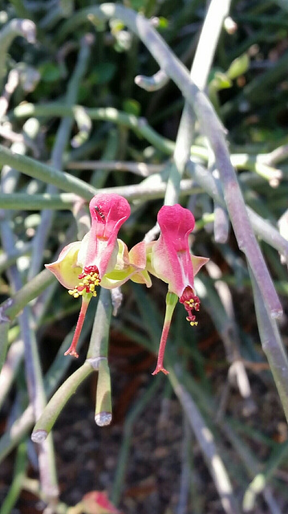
Input: Range to the cluster of stamens at 190,304? Roughly is fine.
Output: approximately 18 centimetres
Input: Camera distance of the pair of flowers? Roughly is fine.
Output: approximately 18 centimetres
Input: camera to the pink flower at 174,267 distance pls
Roughly is fine.
Output: approximately 17 centimetres
